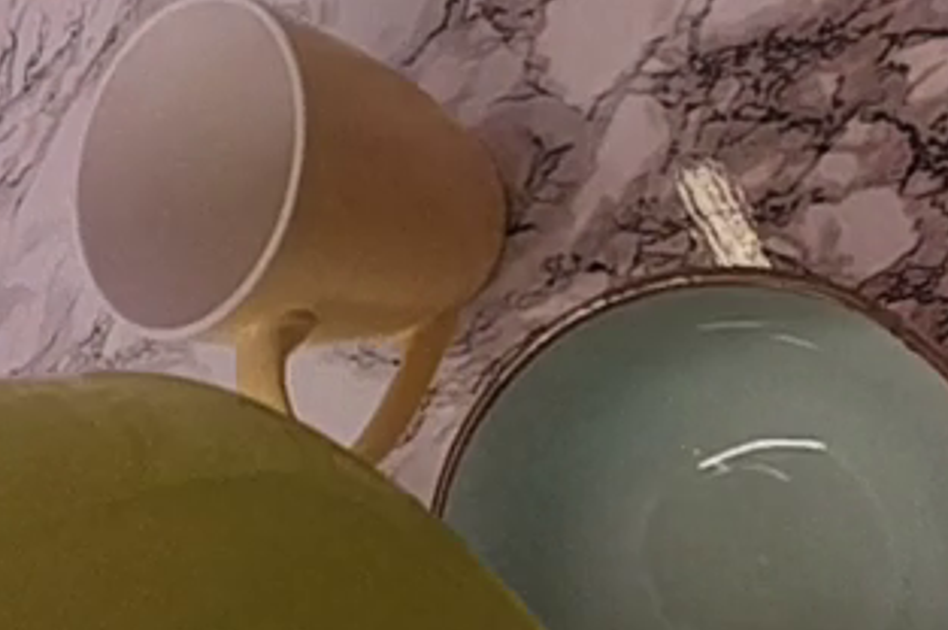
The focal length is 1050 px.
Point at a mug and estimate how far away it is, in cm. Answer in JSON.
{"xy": [228, 131], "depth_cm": 26.9}
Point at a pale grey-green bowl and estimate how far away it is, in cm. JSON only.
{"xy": [761, 510], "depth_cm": 20.6}
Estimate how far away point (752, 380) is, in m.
0.201
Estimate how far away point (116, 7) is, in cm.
40.4
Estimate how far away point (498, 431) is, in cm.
20.5
